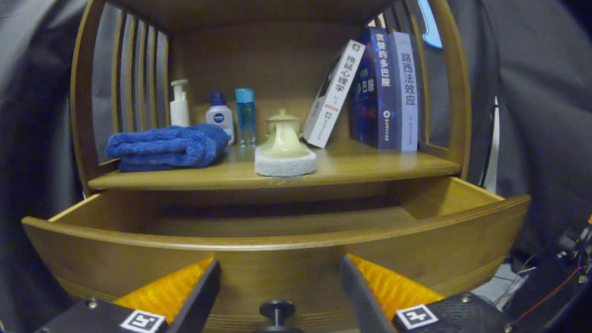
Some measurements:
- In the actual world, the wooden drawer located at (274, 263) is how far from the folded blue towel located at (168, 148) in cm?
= 24.0
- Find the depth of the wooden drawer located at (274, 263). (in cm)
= 13.9
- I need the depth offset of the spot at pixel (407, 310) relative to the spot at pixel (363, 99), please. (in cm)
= -38.4
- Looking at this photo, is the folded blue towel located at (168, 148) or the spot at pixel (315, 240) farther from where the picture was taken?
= folded blue towel located at (168, 148)
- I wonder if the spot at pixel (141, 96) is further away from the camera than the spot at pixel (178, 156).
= yes
